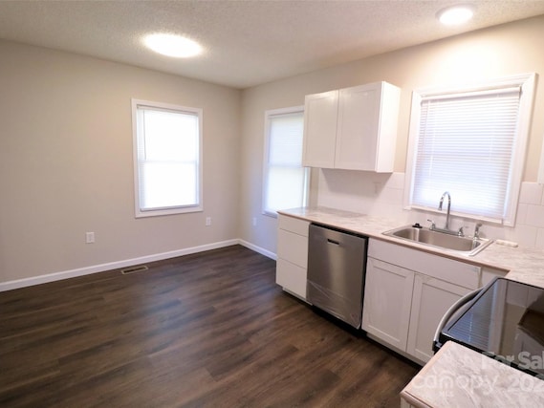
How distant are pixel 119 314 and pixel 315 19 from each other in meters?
3.03

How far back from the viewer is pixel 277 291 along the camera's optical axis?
328 centimetres

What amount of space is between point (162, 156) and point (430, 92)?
324 centimetres

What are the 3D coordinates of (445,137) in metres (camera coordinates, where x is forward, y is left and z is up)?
(2.45, -1.46, 0.56)

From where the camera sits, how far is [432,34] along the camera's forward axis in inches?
92.8

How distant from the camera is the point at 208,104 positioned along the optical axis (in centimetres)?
429

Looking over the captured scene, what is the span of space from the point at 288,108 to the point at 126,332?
3.06 m

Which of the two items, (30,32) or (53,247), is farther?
(53,247)

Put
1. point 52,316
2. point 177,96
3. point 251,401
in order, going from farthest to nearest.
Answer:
1. point 177,96
2. point 52,316
3. point 251,401

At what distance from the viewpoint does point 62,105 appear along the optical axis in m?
3.20

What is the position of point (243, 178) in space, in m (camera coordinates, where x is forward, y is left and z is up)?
(4.79, 0.47, 0.42)

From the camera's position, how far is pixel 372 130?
103 inches

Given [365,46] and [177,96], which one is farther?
[177,96]

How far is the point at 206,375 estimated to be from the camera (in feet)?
6.57

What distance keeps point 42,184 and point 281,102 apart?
2.96 meters

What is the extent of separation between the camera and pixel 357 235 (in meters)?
2.42

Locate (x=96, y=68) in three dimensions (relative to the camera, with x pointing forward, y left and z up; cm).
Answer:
(334, 200, 154)

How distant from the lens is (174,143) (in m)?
4.08

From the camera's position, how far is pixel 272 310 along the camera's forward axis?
2.89 metres

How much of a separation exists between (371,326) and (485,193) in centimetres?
138

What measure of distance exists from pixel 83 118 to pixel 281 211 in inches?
97.8

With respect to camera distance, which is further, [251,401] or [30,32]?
[30,32]

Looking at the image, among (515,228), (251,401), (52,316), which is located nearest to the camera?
(251,401)
